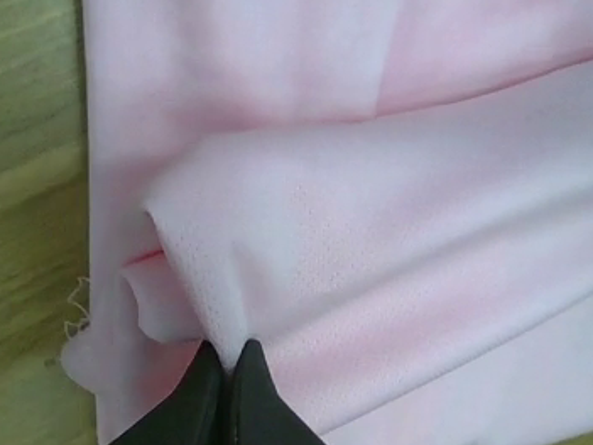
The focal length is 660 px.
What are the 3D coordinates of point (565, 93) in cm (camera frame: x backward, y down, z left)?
(-22.5, -4.2, -8.8)

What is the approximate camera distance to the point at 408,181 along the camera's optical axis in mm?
186

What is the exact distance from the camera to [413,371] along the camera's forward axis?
18.7cm

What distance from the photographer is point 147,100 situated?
0.580 feet

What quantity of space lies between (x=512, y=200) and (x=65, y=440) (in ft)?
0.491

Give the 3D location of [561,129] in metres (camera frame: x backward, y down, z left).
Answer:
(-0.216, -0.029, -0.084)

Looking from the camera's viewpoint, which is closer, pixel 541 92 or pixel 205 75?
pixel 205 75

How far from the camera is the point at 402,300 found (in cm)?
18.5

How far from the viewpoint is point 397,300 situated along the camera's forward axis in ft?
0.602

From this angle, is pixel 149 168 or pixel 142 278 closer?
pixel 142 278

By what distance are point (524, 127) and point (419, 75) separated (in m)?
0.037

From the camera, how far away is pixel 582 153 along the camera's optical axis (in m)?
0.215

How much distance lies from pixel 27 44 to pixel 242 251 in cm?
7.5

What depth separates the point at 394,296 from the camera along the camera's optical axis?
0.183 metres

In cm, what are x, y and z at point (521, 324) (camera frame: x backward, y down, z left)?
(-21.1, 3.2, -7.1)

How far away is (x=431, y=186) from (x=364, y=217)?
0.025 metres

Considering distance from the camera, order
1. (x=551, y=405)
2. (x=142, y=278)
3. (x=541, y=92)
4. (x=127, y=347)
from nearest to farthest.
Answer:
(x=142, y=278), (x=127, y=347), (x=541, y=92), (x=551, y=405)

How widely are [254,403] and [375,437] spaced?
0.130 m

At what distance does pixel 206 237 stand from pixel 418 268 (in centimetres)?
6.6

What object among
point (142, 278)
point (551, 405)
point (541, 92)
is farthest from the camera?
point (551, 405)

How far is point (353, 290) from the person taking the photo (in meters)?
0.174

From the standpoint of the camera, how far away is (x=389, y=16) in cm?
20.8

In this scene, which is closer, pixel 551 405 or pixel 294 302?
pixel 294 302
